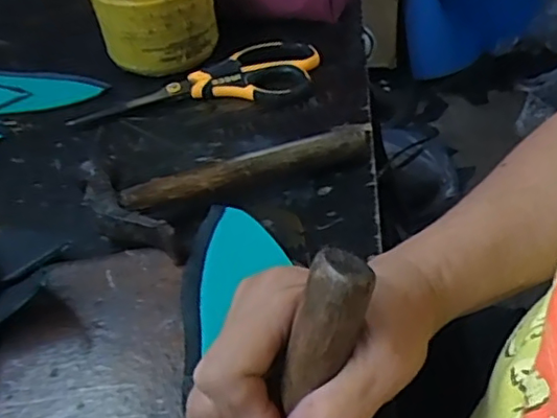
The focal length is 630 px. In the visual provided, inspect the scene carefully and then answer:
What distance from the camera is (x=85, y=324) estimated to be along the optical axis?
347 mm

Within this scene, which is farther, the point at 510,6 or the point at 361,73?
the point at 510,6

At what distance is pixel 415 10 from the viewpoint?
64.55 inches

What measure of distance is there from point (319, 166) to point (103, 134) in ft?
0.591

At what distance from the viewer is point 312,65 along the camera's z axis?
53.0cm

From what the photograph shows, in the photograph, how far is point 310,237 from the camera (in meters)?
0.397

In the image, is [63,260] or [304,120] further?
[304,120]

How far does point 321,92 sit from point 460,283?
0.834 feet

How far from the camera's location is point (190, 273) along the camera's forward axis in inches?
13.98

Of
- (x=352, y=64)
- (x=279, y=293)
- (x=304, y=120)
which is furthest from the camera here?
(x=352, y=64)

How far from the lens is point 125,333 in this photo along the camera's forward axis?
33.8cm

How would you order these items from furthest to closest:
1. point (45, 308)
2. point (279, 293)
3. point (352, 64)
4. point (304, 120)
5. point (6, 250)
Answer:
1. point (352, 64)
2. point (304, 120)
3. point (6, 250)
4. point (45, 308)
5. point (279, 293)

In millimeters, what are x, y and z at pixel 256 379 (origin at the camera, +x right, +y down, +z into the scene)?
(-8, 61, 226)

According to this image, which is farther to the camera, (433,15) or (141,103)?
(433,15)

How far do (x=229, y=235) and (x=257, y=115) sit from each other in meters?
0.152

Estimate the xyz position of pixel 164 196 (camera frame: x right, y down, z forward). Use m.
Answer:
(-0.071, -0.007, 0.400)

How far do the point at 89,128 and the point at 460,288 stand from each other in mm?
332

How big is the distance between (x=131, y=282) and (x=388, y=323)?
0.570 feet

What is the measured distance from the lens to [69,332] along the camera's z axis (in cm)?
34.3

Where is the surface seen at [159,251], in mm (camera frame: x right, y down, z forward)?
(-69, 25, 374)

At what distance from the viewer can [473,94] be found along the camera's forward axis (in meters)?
1.702

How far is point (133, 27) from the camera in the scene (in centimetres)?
51.4

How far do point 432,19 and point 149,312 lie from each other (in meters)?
1.516
